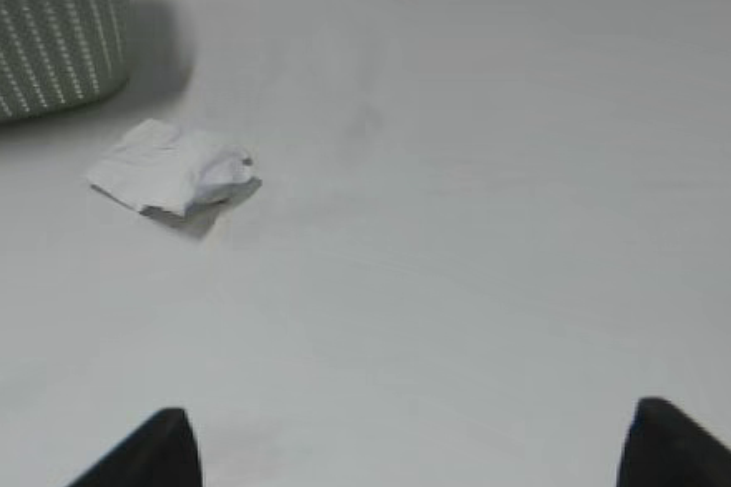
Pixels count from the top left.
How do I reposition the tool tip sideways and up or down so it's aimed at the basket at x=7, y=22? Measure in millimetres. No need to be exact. left 206 mm / up 28 mm
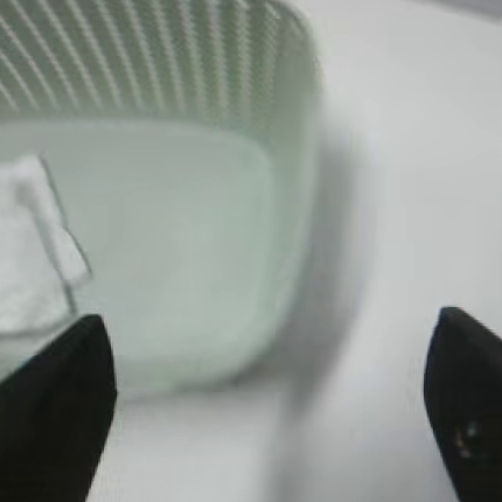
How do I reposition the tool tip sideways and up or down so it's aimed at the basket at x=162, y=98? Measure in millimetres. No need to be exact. left 47 mm / up 24 mm
